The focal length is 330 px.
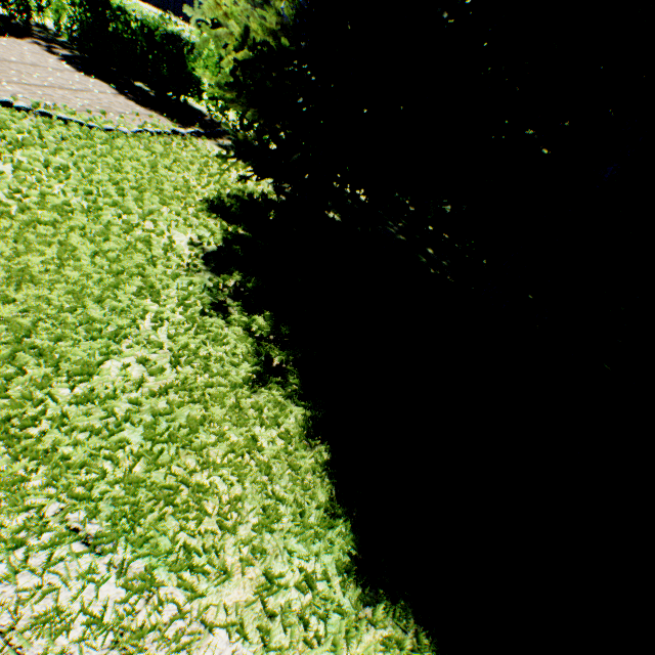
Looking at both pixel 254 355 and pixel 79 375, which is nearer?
pixel 79 375

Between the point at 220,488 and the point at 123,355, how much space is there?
146 cm

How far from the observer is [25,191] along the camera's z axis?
4.19 m

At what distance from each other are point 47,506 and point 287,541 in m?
1.51

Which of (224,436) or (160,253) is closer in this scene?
(224,436)

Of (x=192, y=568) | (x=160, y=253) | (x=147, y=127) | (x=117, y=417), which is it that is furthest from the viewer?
(x=147, y=127)

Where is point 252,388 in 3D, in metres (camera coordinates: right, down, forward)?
(-0.73, 0.59, 3.17)

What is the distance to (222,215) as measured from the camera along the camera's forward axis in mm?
5516

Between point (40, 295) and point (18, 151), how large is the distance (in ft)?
11.3

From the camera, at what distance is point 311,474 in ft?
8.87

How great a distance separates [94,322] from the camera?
3002 mm

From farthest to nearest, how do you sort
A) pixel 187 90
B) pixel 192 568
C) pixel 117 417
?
pixel 187 90 > pixel 117 417 > pixel 192 568

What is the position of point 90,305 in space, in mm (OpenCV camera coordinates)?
(-2292, -213, 3168)

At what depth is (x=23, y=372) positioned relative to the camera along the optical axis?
2.48 meters

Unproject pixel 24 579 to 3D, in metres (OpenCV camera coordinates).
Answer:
(-1.62, 1.35, 1.75)

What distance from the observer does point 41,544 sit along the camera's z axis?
5.98 ft

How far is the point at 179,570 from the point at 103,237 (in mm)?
3674

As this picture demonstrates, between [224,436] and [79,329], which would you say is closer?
[224,436]

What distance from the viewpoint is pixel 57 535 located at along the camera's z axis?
6.27ft

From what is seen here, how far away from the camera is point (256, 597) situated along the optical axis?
80.1 inches

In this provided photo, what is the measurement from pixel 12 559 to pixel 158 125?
27.9 feet

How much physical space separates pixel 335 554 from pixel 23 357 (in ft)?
9.24

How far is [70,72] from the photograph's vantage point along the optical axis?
844 centimetres
